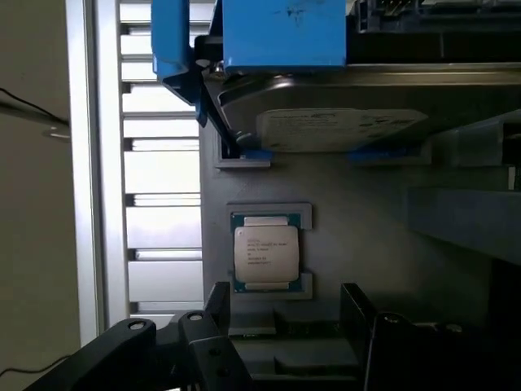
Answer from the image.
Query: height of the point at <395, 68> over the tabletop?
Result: 146mm
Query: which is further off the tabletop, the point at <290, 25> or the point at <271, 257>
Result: The point at <290, 25>
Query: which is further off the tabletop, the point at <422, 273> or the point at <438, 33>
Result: The point at <438, 33>
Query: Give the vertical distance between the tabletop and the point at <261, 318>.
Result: 16mm
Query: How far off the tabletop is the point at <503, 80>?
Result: 142mm
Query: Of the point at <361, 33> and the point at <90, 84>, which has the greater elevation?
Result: The point at <361, 33>
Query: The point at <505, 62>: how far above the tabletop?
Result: 146mm
